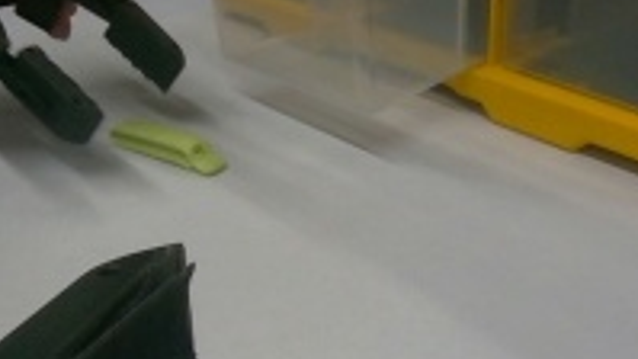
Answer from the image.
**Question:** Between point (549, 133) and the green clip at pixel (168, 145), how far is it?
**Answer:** 18.2 cm

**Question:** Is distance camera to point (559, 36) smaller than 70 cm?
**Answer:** Yes

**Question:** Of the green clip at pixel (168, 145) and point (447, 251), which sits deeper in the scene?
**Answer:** The green clip at pixel (168, 145)

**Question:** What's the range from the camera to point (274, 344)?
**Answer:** 23.0 cm

